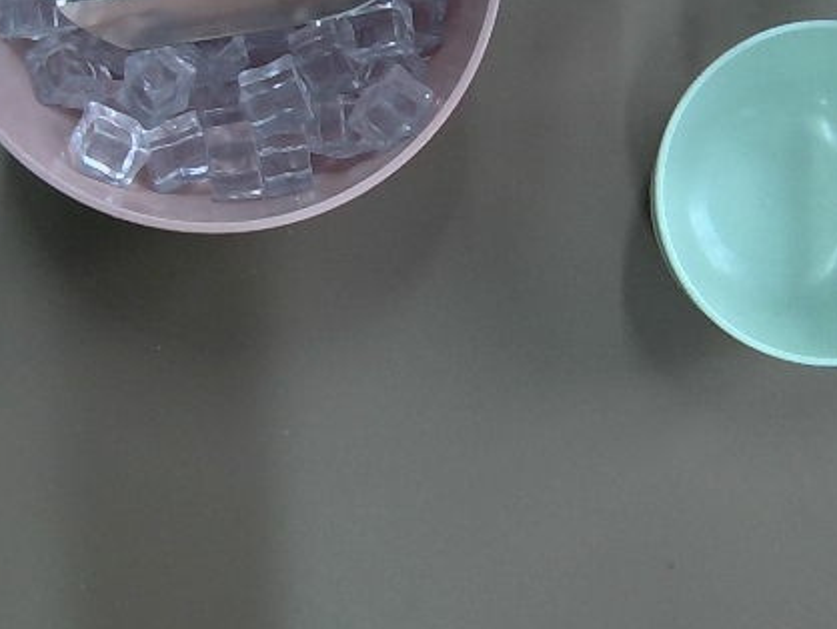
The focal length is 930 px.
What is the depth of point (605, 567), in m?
0.406
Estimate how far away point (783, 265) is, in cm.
40.6
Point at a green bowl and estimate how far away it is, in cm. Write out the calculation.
Position in the image: (825, 189)
Edge pixels: (824, 21), (824, 365)
Size in the image = 365 - 21 = 344 px
Physical size: about 13.5 cm
Depth = focal length * physical size / size in the image = 930 * 13.5 / 344 = 36.5 cm
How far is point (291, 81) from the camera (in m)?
0.353
